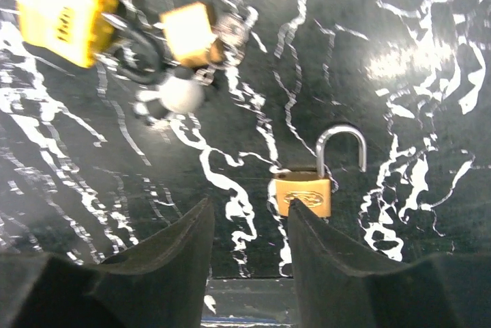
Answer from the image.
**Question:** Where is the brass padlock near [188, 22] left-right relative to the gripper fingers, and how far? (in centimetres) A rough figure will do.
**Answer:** left 3 centimetres

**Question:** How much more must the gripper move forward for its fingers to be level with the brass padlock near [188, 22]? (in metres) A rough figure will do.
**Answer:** 0.08 metres

